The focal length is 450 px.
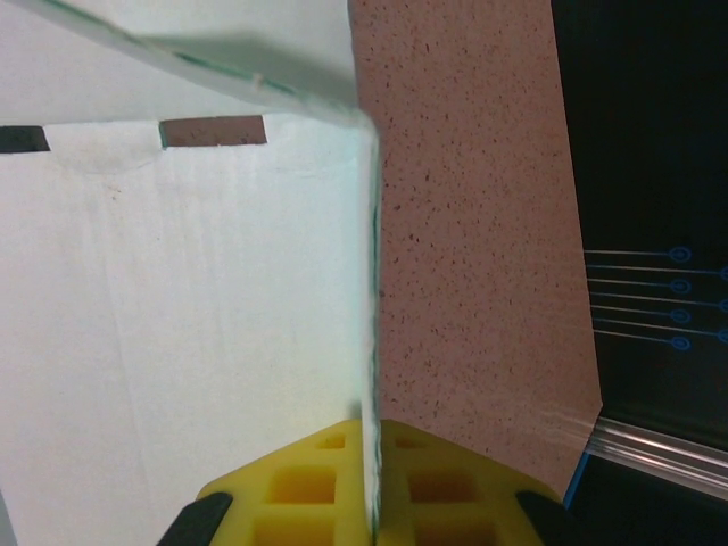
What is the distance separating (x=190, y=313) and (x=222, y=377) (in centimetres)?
2.2

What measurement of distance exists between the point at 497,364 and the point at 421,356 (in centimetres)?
10.6

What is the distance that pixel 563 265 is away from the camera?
17.00 inches

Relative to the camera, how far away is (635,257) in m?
0.442

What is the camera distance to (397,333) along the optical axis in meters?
0.253

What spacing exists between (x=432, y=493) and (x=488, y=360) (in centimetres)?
27.9

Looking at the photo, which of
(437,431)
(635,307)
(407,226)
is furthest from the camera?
(635,307)

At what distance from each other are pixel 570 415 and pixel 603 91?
335 millimetres

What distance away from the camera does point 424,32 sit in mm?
246

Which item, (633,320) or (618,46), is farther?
(633,320)

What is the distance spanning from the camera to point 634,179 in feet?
1.314

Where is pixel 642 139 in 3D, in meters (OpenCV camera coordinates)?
(0.237, -0.119, 0.379)

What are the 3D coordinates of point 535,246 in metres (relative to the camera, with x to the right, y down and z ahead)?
(0.144, -0.027, 0.379)

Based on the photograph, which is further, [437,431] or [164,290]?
[437,431]

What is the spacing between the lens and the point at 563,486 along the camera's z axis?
1.645 feet

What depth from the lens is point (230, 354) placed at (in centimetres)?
13.3

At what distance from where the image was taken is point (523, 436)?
402mm

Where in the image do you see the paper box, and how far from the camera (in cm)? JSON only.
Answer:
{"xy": [171, 341], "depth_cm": 13.3}
